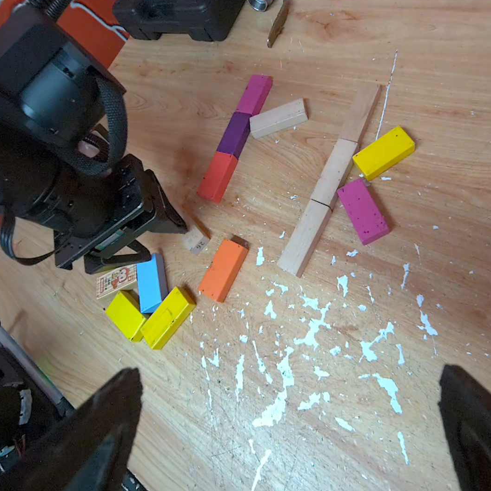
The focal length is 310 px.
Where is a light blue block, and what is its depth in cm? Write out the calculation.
Location: (150, 272)
Edge pixels: (148, 261), (155, 310)
Size in the image = sqrt((155 - 148)^2 + (310 - 261)^2) = 49 px
Real size: about 5.7 cm
Distance from the camera = focal length * real size / size in the image = 310 * 5.7 / 49 = 36.1 cm
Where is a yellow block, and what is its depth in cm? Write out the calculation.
Location: (392, 148)
Edge pixels: (360, 169), (408, 136)
Size in the image = sqrt((408 - 360)^2 + (169 - 136)^2) = 58 px
Real size: about 6.0 cm
Distance from the camera = focal length * real size / size in the image = 310 * 6.0 / 58 = 32.1 cm
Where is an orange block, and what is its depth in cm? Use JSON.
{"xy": [231, 254], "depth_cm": 34.9}
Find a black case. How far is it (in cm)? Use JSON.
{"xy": [159, 4], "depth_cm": 54.2}
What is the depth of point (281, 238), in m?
0.351
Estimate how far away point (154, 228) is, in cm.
32.2
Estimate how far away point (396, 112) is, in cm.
36.3
